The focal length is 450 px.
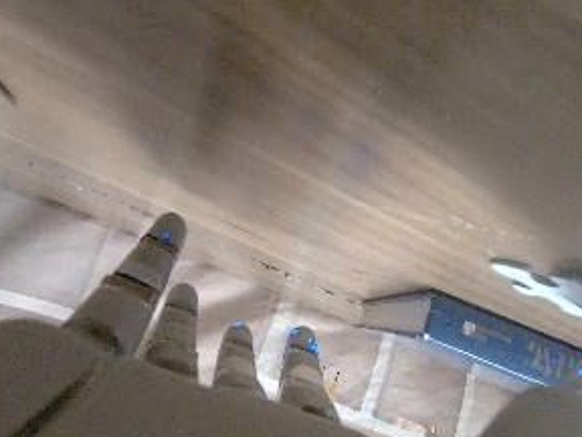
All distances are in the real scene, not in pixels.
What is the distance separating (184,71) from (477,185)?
0.07m

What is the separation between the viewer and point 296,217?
19.7 cm

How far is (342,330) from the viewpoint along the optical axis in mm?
672

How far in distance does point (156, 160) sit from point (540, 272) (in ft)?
0.50

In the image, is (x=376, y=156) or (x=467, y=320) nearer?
(x=376, y=156)

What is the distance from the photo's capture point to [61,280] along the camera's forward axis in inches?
23.35

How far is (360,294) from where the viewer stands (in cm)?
34.1

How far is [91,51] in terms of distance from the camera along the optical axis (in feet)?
0.39

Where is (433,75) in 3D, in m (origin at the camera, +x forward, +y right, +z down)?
(0.074, 0.023, -0.021)

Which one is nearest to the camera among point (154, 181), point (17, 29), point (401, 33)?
point (401, 33)

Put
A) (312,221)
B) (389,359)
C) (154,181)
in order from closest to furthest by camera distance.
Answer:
(312,221) < (154,181) < (389,359)

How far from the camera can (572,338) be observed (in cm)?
20.4

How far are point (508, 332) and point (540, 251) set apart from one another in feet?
0.35

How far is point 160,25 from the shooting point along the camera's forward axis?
9.4 centimetres

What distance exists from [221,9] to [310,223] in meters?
0.12

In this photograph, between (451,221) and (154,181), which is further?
(154,181)

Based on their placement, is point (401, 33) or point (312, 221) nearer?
point (401, 33)

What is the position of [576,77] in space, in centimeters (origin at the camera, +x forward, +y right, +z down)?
(6.3, 3.9, -1.7)

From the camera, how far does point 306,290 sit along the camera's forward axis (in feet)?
1.54

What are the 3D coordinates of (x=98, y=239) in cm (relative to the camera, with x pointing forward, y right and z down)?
(61.1, -25.5, 2.9)

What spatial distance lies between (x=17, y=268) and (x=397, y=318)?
519 mm

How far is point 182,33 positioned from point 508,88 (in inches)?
2.38

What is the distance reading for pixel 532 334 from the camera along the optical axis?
216mm
